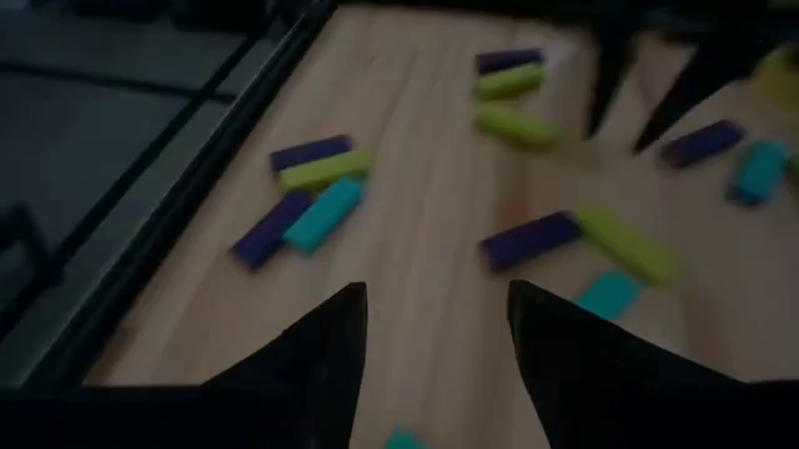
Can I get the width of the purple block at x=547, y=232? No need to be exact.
around 26 mm
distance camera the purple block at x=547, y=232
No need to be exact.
around 308 mm
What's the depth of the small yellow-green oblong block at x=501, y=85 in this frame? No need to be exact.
around 421 mm
